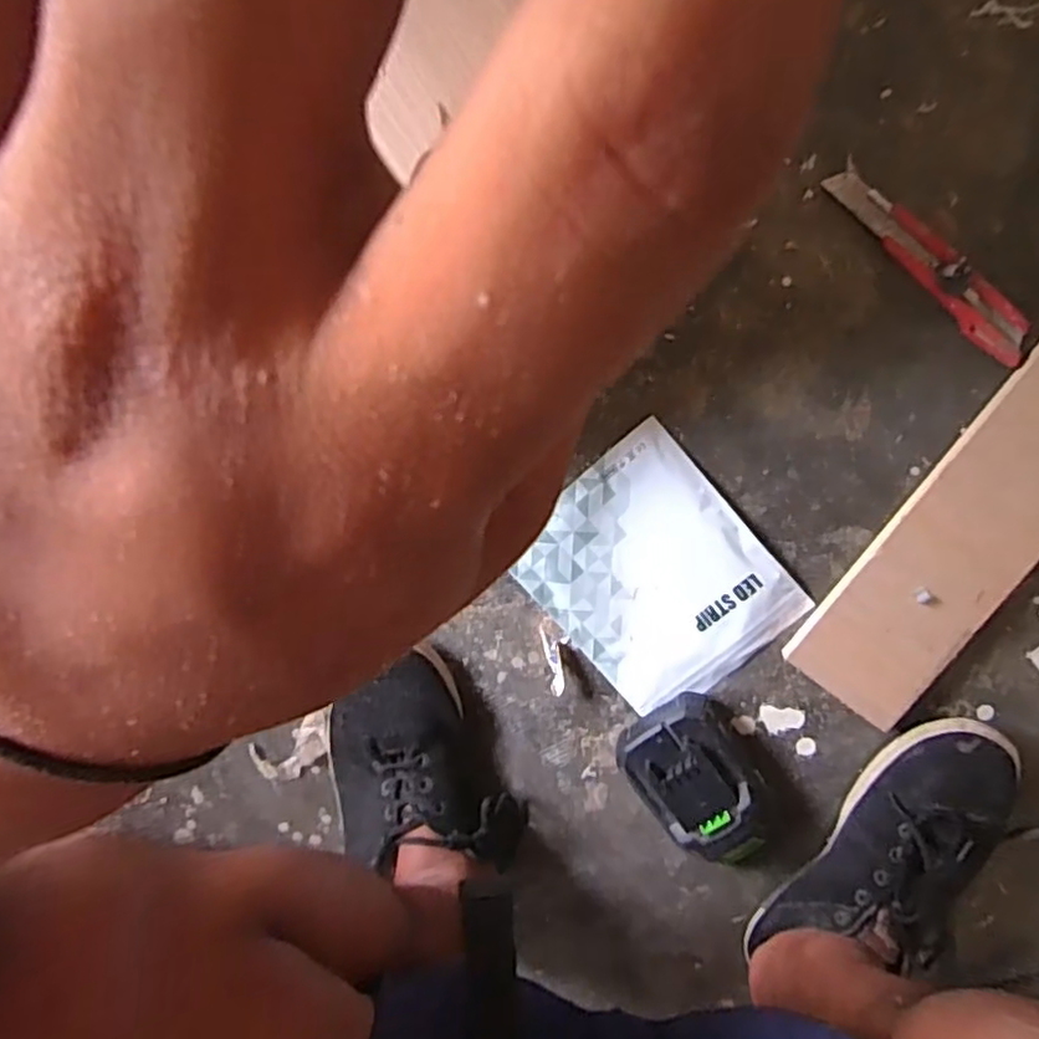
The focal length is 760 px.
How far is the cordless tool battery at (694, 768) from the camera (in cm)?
56.5
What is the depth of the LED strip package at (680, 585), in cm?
56.5
